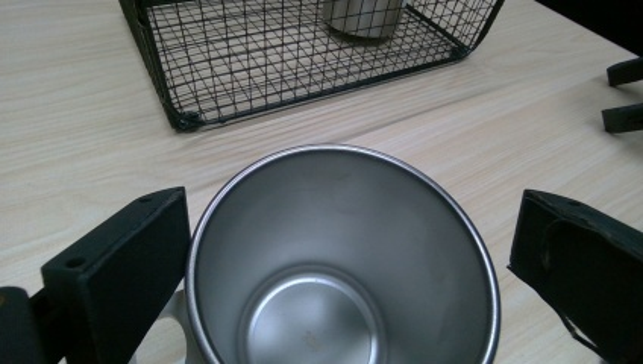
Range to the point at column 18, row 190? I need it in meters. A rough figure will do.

0.21 meters

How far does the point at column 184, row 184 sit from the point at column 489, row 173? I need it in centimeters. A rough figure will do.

23 centimeters

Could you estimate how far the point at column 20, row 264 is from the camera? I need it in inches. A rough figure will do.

7 inches

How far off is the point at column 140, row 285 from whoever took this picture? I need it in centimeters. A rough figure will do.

7 centimeters

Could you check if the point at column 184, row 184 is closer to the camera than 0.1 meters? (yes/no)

No

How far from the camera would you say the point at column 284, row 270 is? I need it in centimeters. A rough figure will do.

14 centimeters

